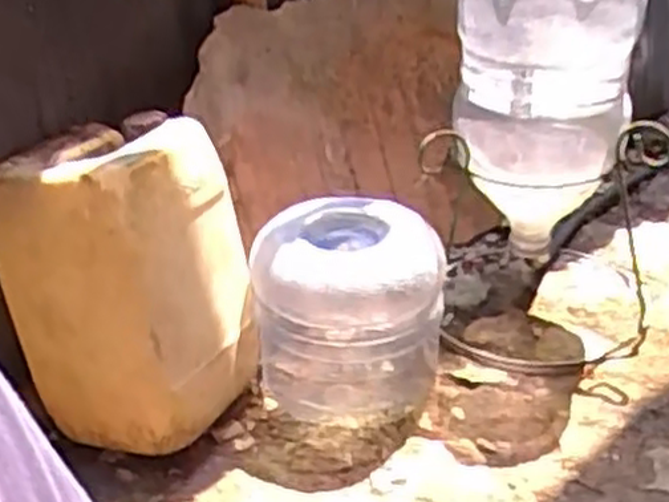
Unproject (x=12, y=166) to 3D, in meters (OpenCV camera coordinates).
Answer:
(-0.372, -0.097, 1.077)

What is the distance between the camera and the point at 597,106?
4.048 ft

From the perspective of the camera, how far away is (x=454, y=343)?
4.667ft

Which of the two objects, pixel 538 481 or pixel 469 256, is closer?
pixel 538 481

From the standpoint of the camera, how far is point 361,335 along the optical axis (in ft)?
4.075

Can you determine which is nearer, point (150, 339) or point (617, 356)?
point (150, 339)

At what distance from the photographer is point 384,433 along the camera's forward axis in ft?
4.139

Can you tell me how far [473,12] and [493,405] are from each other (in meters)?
0.527

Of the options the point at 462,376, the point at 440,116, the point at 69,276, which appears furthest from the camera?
the point at 440,116

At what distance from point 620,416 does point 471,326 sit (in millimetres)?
276

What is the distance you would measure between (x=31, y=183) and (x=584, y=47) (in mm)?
688

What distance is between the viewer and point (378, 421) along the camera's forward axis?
4.206 feet

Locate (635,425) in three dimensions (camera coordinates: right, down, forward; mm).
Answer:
(394, 229, 1257)

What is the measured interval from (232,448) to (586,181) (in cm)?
60.0

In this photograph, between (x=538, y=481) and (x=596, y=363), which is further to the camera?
(x=596, y=363)

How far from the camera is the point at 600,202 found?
1810mm

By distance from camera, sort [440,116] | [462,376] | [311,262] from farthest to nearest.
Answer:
[440,116]
[462,376]
[311,262]

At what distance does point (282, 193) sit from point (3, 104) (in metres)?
0.473

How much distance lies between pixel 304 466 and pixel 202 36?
1.936 feet

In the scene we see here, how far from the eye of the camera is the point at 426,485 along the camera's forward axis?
1182 millimetres

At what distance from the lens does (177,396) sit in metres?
1.178

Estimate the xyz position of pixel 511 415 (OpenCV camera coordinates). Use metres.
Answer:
(0.242, 0.224, 1.302)

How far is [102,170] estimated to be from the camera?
1060mm
